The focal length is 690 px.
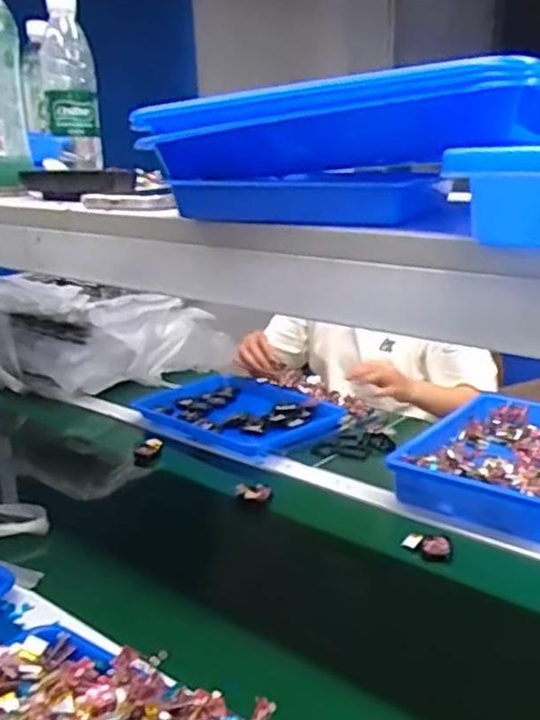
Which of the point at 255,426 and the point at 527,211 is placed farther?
the point at 255,426

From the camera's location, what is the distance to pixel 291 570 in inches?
44.24

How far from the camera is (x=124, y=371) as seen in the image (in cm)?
130.8

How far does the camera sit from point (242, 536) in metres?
1.114

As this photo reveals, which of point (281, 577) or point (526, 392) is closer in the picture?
point (281, 577)

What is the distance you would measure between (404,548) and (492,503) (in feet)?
0.404

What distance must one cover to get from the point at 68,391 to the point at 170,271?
0.874 m

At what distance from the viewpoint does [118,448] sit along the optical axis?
1.344 meters

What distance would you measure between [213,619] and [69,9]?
2.782ft

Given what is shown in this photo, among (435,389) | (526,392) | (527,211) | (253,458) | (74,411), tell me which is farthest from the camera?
(526,392)

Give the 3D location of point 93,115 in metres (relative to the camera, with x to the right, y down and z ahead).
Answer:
(-0.213, -0.295, 0.862)

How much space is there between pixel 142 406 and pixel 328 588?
445 mm

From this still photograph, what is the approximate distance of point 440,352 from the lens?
1315 mm

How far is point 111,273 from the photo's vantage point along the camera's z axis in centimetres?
57.6

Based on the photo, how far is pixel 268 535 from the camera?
1126mm

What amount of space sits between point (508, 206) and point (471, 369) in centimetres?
100.6

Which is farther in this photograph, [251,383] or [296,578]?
[251,383]

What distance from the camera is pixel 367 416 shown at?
1.177 meters

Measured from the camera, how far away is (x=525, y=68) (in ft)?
1.104

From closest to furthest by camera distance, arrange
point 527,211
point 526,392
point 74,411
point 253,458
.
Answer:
1. point 527,211
2. point 253,458
3. point 74,411
4. point 526,392

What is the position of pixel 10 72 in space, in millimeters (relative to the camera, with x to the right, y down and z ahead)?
(-246, -272, 683)

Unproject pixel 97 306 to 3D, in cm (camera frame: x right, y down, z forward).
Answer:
(-31.2, -9.7, 127.9)

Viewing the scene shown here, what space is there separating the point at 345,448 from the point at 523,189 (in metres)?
0.816
